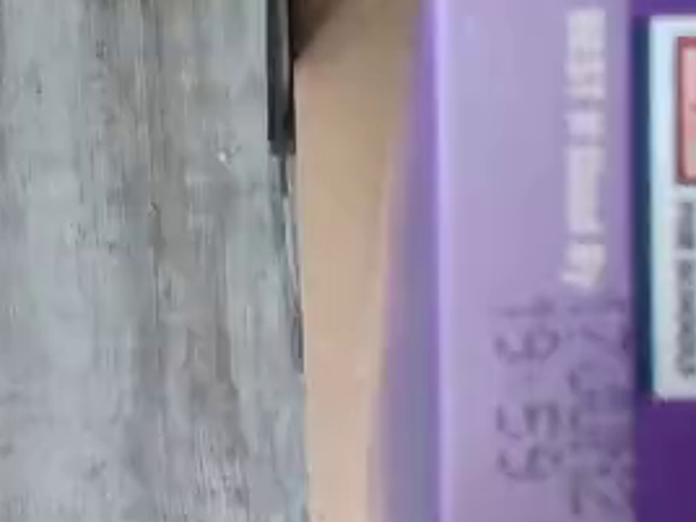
Q1. How far from the camera would you say the spot at pixel (323, 242) is?
A1. 30.6 cm.

Q2. Work out whether the spot at pixel (318, 94) or the spot at pixel (694, 284) is the more distant one.
A2. The spot at pixel (318, 94).

Q3. the spot at pixel (11, 266) vs the spot at pixel (458, 479), which is further away
A3. The spot at pixel (11, 266).

Q4. Give me the depth of the spot at pixel (177, 170).
A4. 38.0 cm.

Q5. I want to know how far the spot at pixel (138, 92) is from the camera.
A5. 38.1 cm.

Q6. Now find how far the spot at pixel (318, 94) is from the spot at pixel (11, 266).
A6. 10.8 cm.

